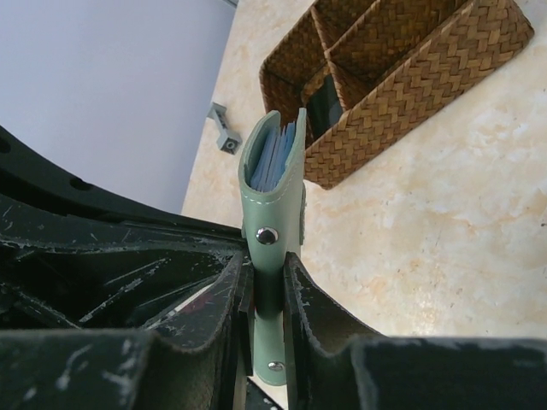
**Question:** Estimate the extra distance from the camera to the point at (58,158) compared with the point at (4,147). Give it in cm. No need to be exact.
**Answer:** Approximately 57 cm

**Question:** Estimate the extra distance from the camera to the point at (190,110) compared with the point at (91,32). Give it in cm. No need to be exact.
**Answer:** Approximately 13 cm

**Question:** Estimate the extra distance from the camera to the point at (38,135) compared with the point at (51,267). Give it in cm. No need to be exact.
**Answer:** Approximately 56 cm

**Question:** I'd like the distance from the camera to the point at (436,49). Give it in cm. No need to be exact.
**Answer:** Approximately 30 cm

